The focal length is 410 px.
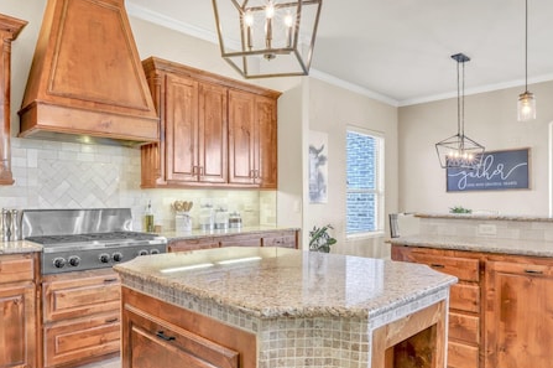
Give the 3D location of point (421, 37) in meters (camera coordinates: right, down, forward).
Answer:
(1.59, -1.60, 4.66)

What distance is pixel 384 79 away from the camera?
6.21 metres

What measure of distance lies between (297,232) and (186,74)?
80.0 inches

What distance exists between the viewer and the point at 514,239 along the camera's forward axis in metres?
3.16

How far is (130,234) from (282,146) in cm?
207

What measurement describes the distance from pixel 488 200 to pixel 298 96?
359 cm

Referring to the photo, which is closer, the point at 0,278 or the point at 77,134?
the point at 0,278

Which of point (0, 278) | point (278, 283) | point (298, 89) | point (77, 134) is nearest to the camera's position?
point (278, 283)

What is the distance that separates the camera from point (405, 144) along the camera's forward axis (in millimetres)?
7321

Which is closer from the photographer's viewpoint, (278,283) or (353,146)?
(278,283)

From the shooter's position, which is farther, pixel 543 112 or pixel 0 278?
pixel 543 112

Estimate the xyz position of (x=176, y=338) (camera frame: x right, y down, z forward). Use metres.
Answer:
(-0.35, 0.54, 1.40)

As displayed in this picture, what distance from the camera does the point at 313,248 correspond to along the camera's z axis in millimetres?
5399

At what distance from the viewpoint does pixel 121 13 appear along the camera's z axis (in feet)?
11.2

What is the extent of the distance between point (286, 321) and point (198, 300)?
335 millimetres

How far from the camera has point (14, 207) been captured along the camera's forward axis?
3.22 meters

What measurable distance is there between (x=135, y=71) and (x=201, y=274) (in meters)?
2.46

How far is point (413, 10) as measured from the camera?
4006 millimetres

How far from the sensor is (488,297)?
2.72 meters

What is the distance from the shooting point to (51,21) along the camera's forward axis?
3.08 meters

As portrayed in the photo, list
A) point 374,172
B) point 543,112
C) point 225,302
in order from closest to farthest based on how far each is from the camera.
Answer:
point 225,302 → point 543,112 → point 374,172

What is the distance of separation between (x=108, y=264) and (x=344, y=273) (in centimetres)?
215

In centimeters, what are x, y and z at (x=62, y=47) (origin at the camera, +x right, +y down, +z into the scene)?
(-157, -100, 306)
